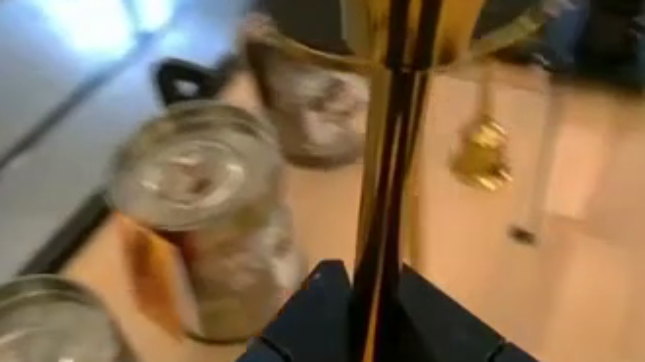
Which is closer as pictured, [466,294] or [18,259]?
[466,294]

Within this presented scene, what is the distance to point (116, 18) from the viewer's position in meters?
2.480

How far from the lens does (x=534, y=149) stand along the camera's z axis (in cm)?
58.4

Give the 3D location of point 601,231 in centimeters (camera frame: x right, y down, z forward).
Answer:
(22.2, 4.1, 51.2)

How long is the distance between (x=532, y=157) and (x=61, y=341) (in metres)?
0.464

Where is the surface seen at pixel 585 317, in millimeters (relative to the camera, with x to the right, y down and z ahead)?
(189, 98, 460)

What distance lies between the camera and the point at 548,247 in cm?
50.7

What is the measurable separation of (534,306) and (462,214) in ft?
0.333

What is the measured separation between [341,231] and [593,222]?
0.269 meters

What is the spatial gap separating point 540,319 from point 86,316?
345mm

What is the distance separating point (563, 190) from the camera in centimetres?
54.6

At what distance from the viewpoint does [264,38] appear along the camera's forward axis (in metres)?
0.326

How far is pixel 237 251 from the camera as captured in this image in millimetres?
262

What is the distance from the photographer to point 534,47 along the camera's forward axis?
0.657 meters

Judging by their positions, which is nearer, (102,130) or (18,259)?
(18,259)

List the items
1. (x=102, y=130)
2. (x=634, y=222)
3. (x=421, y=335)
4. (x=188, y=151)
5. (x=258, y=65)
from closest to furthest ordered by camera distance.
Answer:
(x=421, y=335) → (x=188, y=151) → (x=258, y=65) → (x=634, y=222) → (x=102, y=130)

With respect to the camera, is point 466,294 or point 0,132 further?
point 0,132

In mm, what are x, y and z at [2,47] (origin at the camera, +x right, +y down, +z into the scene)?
(-1244, -518, 2404)

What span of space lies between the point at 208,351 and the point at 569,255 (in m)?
0.316

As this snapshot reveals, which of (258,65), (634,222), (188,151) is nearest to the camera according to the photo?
(188,151)

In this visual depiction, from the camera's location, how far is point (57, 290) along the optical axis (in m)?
0.227

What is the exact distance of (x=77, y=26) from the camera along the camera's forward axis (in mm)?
2472

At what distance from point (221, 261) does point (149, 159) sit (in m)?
0.056
